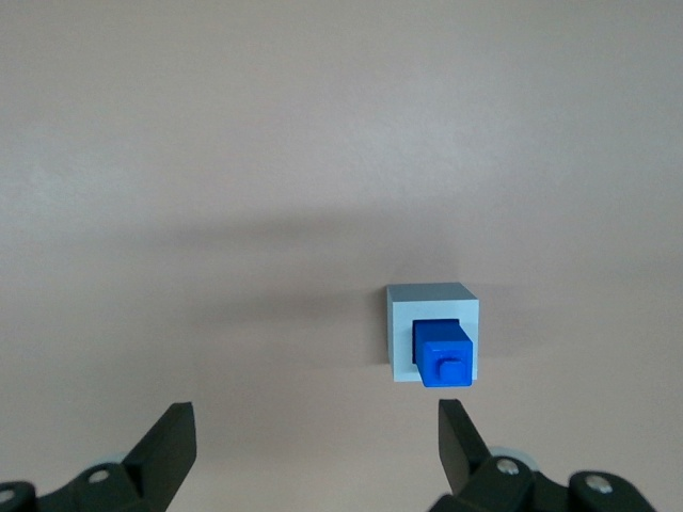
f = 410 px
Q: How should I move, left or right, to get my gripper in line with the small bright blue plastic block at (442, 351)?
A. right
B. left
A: A
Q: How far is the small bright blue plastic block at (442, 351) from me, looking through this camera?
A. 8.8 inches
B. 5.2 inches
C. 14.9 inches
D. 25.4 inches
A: C
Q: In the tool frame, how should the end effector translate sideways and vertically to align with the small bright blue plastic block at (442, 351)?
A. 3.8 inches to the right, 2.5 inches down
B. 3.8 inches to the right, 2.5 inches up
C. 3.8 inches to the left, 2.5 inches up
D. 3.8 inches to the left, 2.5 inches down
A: A
